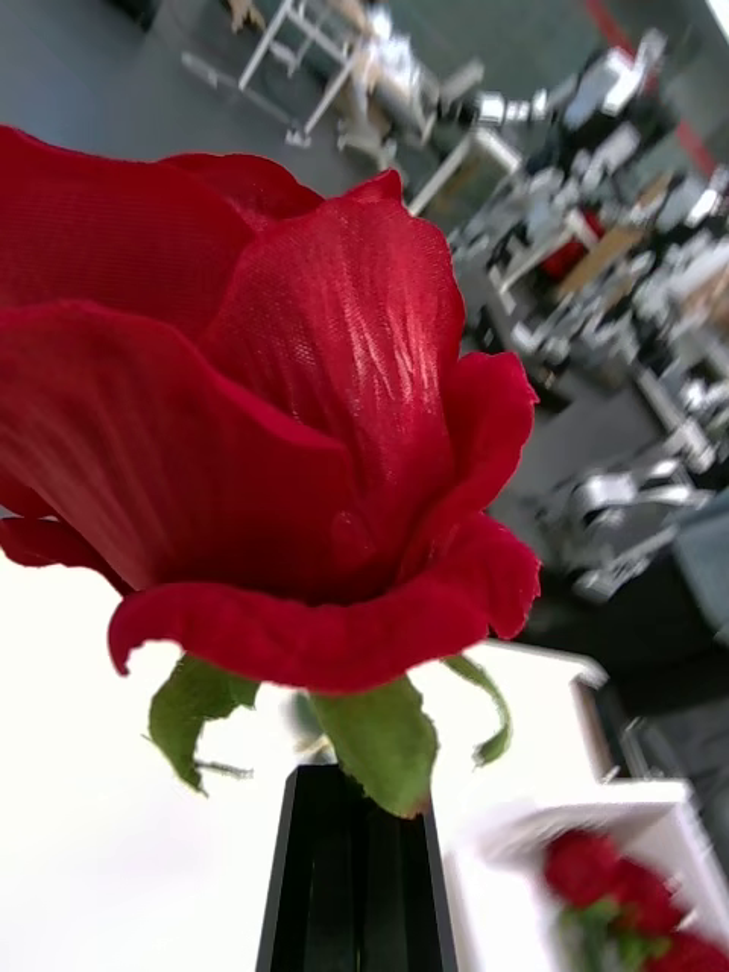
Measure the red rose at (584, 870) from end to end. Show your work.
True size ≈ 6.1 cm
Opposite edges: (546, 862), (614, 876)
Apparent size = sqrt((614 - 546)^2 + (876 - 862)^2) = 69 px
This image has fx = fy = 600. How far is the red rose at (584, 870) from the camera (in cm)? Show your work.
Distance from the camera = focal length * true size / apparent size = 600 * 6.1 / 69 = 53.0 cm
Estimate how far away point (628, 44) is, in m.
5.100
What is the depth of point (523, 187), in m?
2.368
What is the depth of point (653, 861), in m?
0.614
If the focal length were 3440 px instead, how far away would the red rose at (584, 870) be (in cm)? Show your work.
Distance from the camera = focal length * true size / apparent size = 3440 * 6.1 / 69 = 304.1 cm
